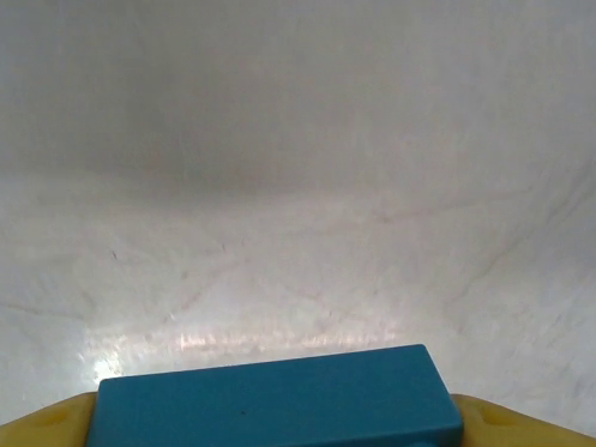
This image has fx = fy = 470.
<question>For the spot at (x=247, y=210) and the long blue lego located at (x=271, y=409), which is farther from the camera?</question>
<answer>The spot at (x=247, y=210), I'd say.</answer>
<question>What's the depth to the spot at (x=298, y=133) (cm)?</question>
<answer>Its depth is about 16.2 centimeters.</answer>
<question>Camera-to-spot at (x=154, y=74) range (cm)?</question>
<answer>Approximately 14.6 centimeters.</answer>
<question>Distance of the spot at (x=36, y=143) from the lens (cm)?</question>
<answer>14.1 centimeters, roughly.</answer>
